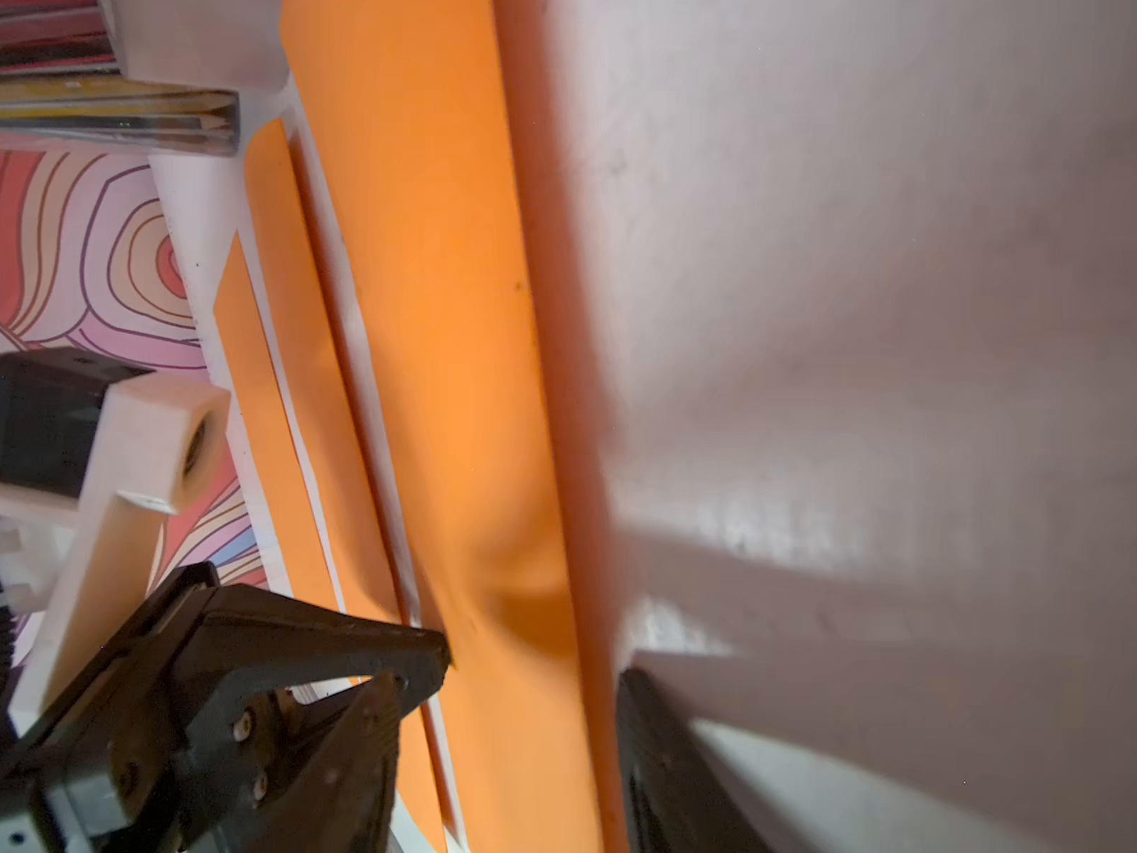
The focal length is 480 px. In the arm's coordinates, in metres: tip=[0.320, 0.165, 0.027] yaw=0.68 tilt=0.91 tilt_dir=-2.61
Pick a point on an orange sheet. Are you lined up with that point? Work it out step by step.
Orange sheet: pixel (394, 63)
Where the gripper would land if lowered straight down: (579, 655)
Offset right in the picture ≈ -0.040 m
Offset up in the picture ≈ 0.110 m
Picture right, in the arm's axes = (cos(yaw), sin(yaw)) = (cos(0.68), sin(0.68)) = (0.778, 0.629)
Picture up, in the arm's axes = (-sin(yaw), cos(yaw)) = (-0.629, 0.778)
Move = offset right × picture right + offset up × picture up = -0.040 × (0.778, 0.629) + 0.110 × (-0.629, 0.778) = (-0.100, 0.060) m
Target = tip + move = (0.320, 0.165) + (-0.100, 0.060) = (0.220, 0.225) m
Length of the move = √((-0.100)² + 0.060²) = 0.117 m
Lined up (within 0.02 m)? 0.117 ≥ 0.02, so no
